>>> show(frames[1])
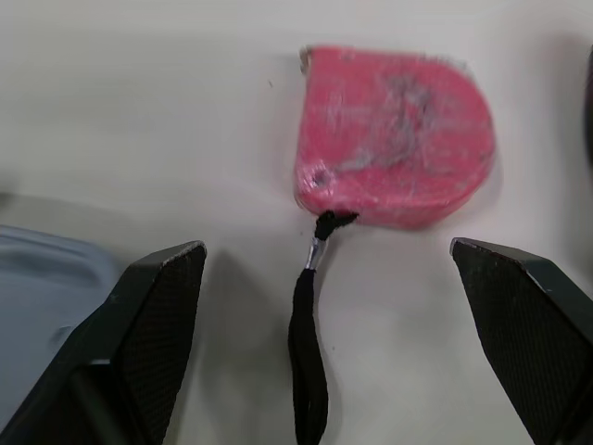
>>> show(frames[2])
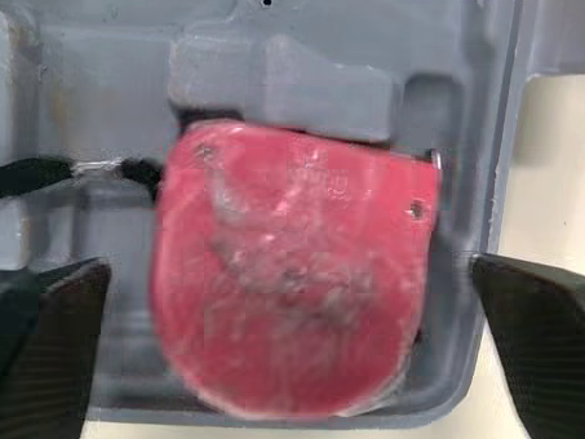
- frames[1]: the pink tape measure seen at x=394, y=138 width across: 5.7 cm.
